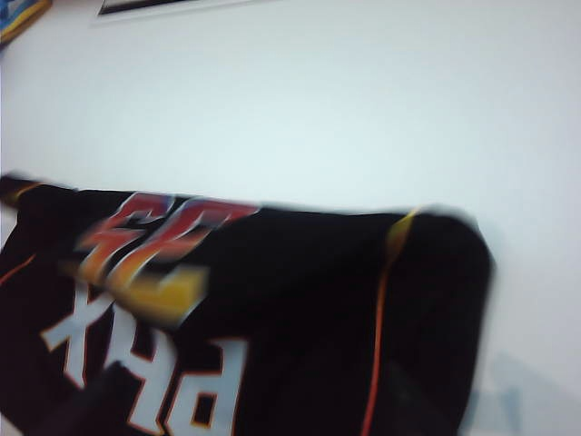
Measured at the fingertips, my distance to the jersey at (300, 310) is 15.9 cm.
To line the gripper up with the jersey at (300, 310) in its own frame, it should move 0.9 cm right and 9.9 cm down.
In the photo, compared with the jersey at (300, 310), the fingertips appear lower.
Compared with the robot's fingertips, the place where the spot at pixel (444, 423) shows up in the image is lower.
